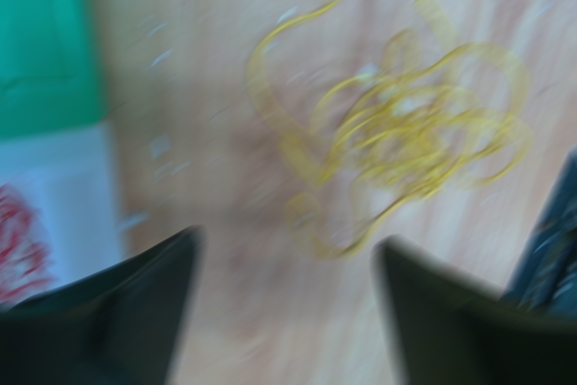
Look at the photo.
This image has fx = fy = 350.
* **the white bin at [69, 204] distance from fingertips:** 8.4 centimeters.
